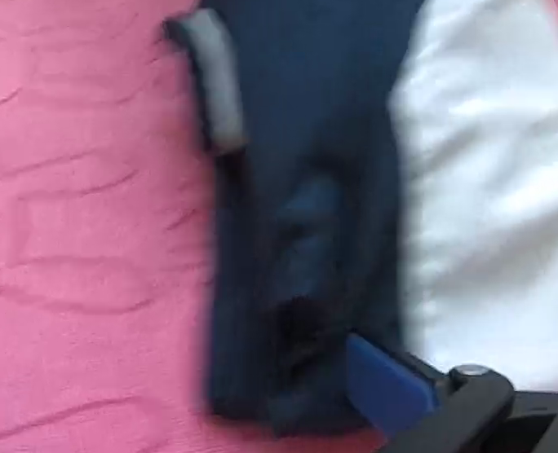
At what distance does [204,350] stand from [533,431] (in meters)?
0.105

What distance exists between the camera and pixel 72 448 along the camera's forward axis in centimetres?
14.8

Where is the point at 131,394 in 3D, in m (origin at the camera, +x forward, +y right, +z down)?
(0.163, -0.040, 0.048)

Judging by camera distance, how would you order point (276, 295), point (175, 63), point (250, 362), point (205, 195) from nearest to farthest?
point (276, 295), point (250, 362), point (205, 195), point (175, 63)

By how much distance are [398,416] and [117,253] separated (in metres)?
0.113

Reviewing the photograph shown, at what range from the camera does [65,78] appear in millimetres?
250

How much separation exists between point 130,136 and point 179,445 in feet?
0.416

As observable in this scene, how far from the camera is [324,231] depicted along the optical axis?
15.0 cm

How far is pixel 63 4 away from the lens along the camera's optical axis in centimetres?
29.2

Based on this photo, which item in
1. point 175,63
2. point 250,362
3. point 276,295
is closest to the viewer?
point 276,295

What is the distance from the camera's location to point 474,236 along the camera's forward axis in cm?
16.4

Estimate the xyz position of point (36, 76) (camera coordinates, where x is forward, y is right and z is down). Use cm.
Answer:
(24.7, -10.5, -6.6)

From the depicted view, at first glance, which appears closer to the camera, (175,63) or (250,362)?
(250,362)

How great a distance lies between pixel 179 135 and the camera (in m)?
0.240

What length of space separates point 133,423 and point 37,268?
0.198 ft

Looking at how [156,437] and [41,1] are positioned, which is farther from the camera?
[41,1]

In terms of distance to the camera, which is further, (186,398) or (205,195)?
(205,195)

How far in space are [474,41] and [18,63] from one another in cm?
19.4

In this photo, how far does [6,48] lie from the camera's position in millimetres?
257

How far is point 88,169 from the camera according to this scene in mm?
216

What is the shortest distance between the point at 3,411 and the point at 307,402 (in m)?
0.081

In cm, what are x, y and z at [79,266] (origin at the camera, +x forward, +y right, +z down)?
(18.7, -6.3, 1.3)

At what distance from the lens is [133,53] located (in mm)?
274
